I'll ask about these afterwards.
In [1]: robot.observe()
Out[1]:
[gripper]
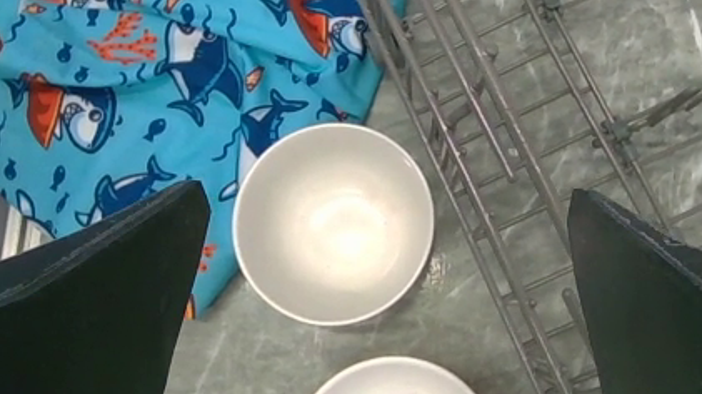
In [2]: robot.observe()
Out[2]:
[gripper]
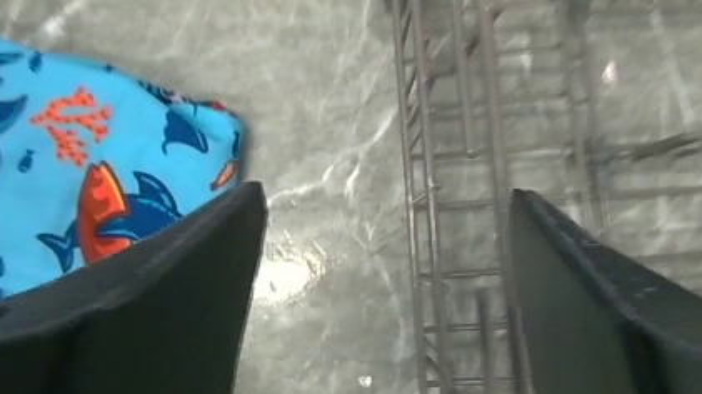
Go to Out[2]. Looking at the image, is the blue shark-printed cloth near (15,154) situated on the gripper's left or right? left
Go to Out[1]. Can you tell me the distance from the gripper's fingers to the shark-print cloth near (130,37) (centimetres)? 34.9 centimeters
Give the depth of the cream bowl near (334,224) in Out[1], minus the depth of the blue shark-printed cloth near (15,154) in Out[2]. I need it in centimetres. 6.8 centimeters
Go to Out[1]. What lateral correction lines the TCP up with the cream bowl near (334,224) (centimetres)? 4.6 centimeters left
